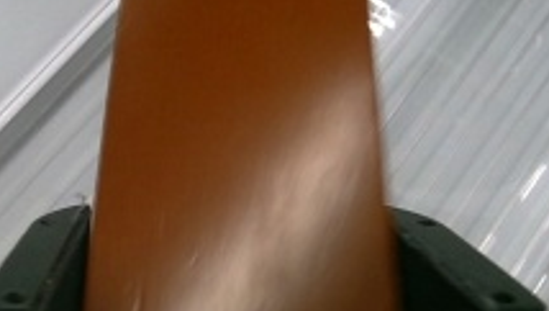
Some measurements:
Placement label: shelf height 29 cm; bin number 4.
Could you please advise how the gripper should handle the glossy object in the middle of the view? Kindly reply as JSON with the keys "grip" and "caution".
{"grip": "hold it evenly by its two opposite sides", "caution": "use gentle, steady pressure, as the shiny surface may be slippery"}

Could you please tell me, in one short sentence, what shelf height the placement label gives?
The label gives a shelf height of 29 cm.

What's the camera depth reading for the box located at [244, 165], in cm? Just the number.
8.8

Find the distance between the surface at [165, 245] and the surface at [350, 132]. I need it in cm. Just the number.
3.5

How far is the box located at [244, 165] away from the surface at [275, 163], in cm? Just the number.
0.5

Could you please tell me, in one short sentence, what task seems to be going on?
The gripper seems to be holding or picking up a glossy brown, box-like object.

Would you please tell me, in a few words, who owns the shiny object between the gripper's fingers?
Sorry, the photo can't show that.

